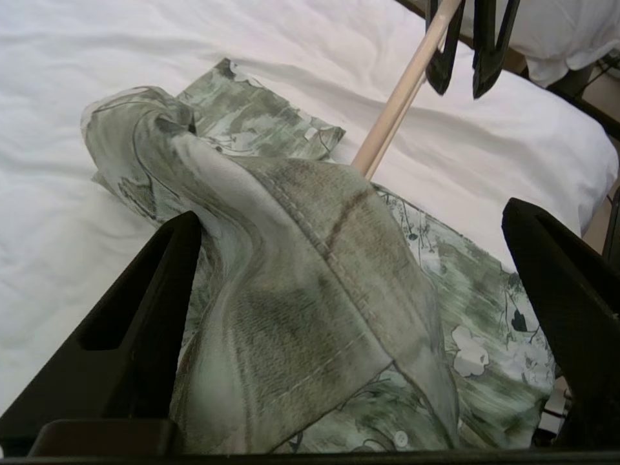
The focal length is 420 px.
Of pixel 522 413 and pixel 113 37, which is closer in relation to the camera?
pixel 522 413

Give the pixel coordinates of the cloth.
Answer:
[301, 278]

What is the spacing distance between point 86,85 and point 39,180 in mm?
118

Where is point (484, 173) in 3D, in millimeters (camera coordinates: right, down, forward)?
(194, -66, 466)

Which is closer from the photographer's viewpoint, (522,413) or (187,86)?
(522,413)

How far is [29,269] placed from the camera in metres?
0.35

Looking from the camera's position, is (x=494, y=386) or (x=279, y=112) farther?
(x=279, y=112)

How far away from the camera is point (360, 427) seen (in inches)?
13.28

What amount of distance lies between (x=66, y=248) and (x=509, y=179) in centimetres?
45.0

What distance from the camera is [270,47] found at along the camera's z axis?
488 mm

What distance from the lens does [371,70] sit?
1.628ft

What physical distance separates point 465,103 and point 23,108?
47.5cm

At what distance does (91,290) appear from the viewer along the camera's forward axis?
34.6cm

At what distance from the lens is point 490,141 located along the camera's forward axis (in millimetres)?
482

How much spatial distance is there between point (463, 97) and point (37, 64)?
1.543ft

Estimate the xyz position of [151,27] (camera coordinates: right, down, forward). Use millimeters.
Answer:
(-178, -230, 475)

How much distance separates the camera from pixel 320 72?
0.48m

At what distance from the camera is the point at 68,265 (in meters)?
0.35
